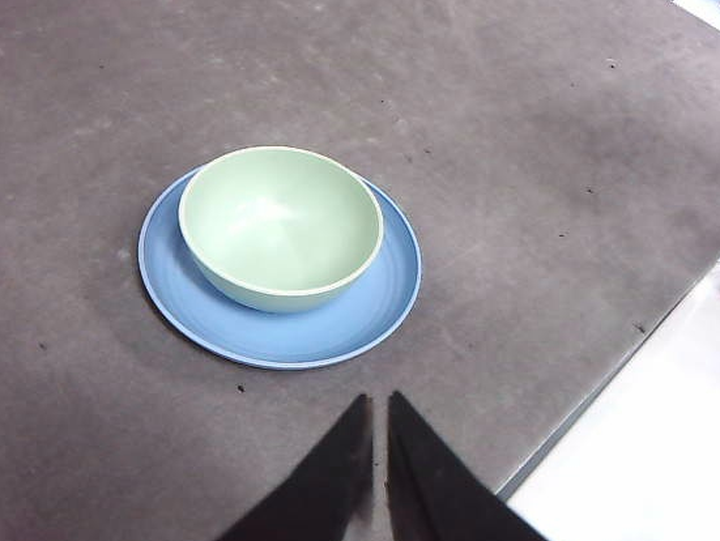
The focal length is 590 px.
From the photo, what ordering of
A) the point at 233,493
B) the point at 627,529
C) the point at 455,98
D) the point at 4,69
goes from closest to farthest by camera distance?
the point at 233,493, the point at 627,529, the point at 4,69, the point at 455,98

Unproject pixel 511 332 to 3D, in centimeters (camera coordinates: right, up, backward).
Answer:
(11.6, -4.8, -45.2)

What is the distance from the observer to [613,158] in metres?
0.623

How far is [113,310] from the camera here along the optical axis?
1.322 feet

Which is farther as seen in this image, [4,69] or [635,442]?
[4,69]

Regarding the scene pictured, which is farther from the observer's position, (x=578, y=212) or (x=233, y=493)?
(x=578, y=212)

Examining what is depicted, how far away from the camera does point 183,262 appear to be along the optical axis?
1.401 feet

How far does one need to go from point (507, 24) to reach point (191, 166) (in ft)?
1.590

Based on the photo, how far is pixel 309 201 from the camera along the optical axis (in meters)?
0.472

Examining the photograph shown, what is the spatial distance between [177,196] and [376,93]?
0.843 ft

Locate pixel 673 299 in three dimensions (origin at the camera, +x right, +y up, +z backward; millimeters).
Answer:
(272, -26, -508)

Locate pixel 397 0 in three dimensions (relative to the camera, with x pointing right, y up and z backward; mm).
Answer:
(48, 340, -747)

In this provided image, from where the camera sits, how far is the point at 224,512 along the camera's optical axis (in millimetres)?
336

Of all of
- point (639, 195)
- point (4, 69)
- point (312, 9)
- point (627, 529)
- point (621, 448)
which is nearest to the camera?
point (627, 529)

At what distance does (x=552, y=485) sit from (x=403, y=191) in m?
0.270

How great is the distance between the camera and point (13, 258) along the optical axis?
414mm

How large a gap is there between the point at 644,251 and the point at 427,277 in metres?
0.221

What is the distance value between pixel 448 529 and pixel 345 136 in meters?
0.514

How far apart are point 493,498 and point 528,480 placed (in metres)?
0.329

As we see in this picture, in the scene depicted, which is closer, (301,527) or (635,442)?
(301,527)

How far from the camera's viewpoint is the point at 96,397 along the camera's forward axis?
36.4 cm

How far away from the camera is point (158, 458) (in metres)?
0.348

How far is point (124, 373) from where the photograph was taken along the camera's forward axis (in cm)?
37.7
